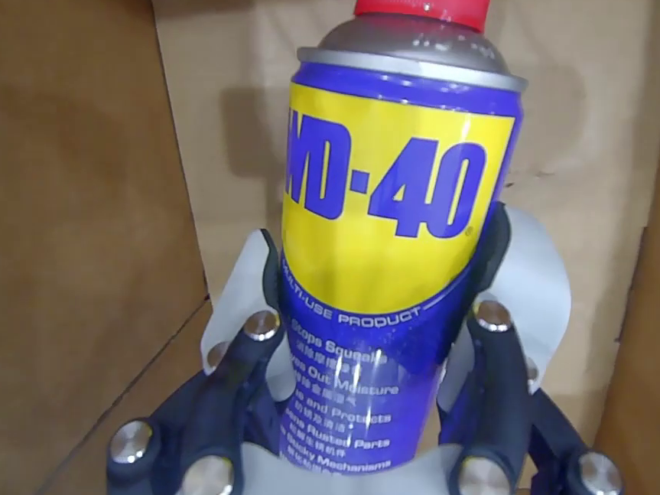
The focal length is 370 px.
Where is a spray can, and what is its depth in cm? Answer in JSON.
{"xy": [403, 105], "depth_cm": 7.2}
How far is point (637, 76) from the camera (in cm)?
14.3
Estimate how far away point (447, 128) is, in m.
0.074
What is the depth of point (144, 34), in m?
0.145
